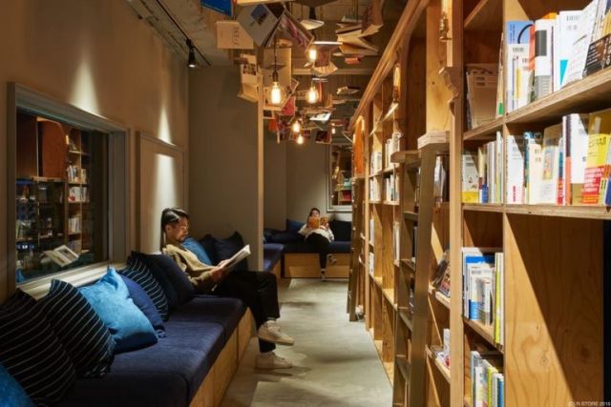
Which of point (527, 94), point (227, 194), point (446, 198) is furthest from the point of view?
point (227, 194)

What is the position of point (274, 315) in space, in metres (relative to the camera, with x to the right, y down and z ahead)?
(-0.27, 0.96, 4.74)

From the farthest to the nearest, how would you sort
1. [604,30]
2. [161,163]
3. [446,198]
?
[161,163] > [446,198] > [604,30]

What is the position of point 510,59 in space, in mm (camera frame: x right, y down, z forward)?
(640, -451, 1730)

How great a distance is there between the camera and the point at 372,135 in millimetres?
5793

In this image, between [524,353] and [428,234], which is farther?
[428,234]

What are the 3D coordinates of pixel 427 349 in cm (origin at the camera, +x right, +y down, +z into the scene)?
(65, 77, 294)

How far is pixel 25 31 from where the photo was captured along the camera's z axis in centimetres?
261

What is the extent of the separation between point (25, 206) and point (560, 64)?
2653 mm

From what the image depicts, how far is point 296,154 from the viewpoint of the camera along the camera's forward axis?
1129cm

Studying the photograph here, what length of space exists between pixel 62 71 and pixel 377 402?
2.84 metres

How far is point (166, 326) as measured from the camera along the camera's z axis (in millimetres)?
3598

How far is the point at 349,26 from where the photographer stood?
12.4 ft

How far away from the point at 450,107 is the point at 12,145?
6.45 feet

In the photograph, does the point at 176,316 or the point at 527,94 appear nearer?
the point at 527,94

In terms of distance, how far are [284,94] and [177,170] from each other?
1.34 metres

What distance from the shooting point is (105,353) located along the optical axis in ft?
8.67

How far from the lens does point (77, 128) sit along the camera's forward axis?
3641 mm

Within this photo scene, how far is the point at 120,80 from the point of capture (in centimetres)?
391

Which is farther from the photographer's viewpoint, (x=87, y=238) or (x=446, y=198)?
(x=87, y=238)

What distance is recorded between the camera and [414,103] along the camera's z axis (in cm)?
407

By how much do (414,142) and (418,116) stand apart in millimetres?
197

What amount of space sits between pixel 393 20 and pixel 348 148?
6.53 metres
